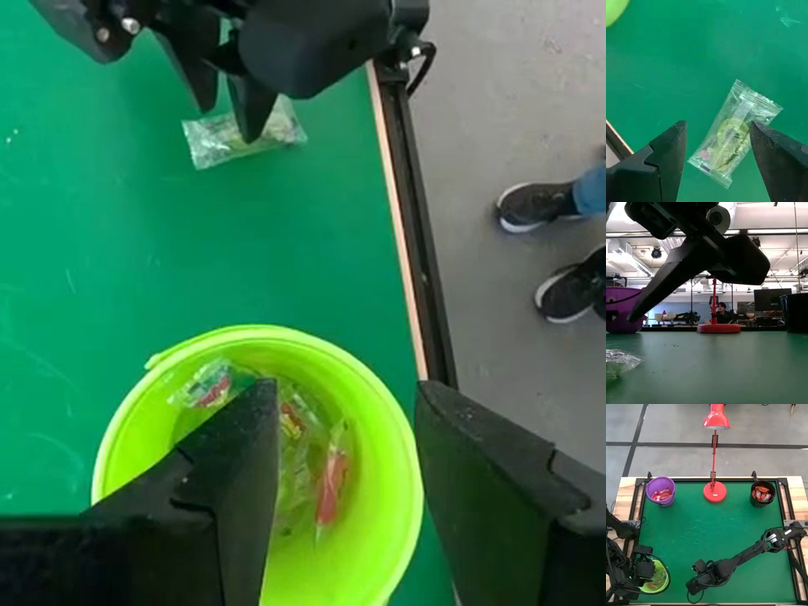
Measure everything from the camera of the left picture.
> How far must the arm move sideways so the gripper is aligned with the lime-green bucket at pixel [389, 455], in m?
Right: 0.034 m.
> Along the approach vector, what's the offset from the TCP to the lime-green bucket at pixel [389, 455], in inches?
5.1 in.
